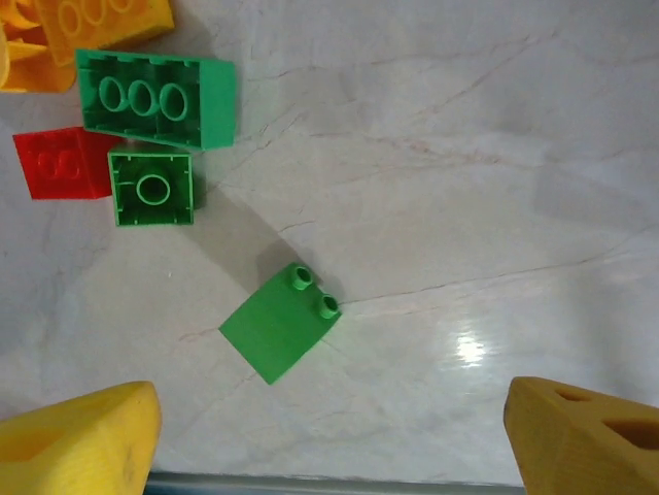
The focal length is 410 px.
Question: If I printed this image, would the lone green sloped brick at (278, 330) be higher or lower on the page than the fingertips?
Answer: higher

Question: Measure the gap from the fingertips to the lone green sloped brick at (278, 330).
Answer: around 6.8 centimeters

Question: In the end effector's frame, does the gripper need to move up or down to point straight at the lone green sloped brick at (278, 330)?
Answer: down

